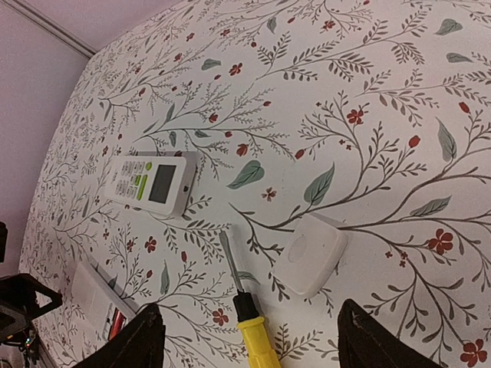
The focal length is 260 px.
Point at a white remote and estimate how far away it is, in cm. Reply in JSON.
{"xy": [154, 184], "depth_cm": 24.2}
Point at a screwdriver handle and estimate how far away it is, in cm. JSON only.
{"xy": [263, 356], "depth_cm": 14.2}
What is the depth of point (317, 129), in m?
0.191
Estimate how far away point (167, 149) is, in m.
0.273
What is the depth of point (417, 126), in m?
0.151
